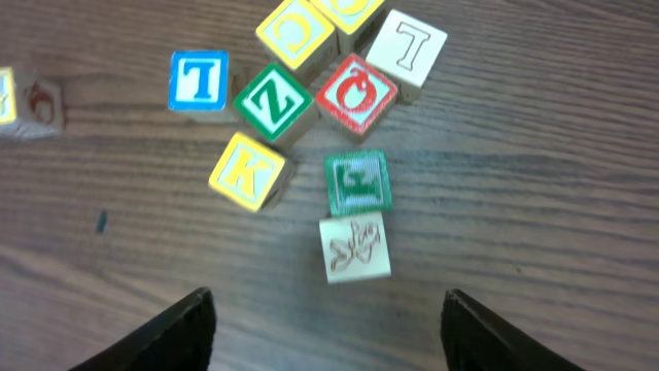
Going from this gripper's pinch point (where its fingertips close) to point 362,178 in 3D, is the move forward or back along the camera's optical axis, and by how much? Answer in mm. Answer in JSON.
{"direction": "forward", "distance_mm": 62}

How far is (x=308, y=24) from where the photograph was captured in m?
0.16

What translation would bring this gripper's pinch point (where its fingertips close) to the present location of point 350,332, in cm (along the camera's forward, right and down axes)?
(9.0, 1.4, 4.7)

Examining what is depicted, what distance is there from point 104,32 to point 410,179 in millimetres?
209

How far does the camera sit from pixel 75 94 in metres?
0.21

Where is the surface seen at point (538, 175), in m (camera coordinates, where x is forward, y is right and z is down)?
(0.178, 0.114, -0.005)

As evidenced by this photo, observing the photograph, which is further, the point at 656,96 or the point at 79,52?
the point at 79,52

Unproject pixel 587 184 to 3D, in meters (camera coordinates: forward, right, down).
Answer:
(0.176, 0.139, 0.000)

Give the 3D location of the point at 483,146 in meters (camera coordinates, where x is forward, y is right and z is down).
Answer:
(0.182, 0.086, -0.021)

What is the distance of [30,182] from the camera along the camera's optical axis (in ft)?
0.68

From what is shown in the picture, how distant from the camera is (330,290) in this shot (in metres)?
0.19

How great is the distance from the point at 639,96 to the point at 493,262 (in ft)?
0.38

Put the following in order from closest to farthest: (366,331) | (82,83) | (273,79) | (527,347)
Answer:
(527,347) < (273,79) < (366,331) < (82,83)

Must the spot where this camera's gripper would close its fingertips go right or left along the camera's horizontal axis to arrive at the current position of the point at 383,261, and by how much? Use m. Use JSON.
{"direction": "right", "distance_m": 0.027}

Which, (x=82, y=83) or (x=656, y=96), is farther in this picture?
(x=82, y=83)

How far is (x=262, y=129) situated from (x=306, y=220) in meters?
0.06

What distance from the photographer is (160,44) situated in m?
0.20

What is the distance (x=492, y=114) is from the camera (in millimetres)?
182

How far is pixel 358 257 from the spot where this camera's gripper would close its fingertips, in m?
0.06

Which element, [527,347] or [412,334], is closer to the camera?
[527,347]

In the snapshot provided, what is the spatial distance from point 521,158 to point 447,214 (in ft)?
0.16

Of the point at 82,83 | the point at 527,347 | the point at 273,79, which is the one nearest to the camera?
the point at 527,347

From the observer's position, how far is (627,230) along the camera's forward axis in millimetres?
173

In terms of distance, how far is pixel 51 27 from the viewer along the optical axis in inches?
8.33

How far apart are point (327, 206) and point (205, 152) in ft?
0.26

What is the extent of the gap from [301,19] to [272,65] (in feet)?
0.09

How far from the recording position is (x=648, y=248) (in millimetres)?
171
